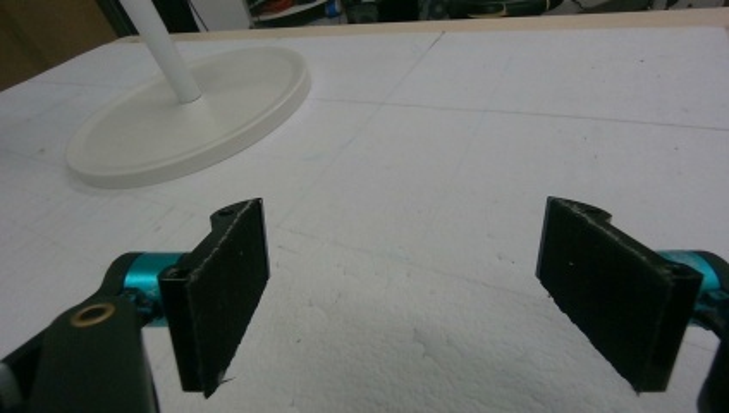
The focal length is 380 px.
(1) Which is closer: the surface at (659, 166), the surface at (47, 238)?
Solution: surface at (659, 166)
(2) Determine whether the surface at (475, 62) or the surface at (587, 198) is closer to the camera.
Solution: surface at (587, 198)
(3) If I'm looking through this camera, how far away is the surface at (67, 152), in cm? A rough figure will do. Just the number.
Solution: 29
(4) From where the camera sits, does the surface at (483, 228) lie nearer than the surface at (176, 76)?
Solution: yes
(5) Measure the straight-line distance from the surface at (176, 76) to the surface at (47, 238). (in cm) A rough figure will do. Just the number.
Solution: 15
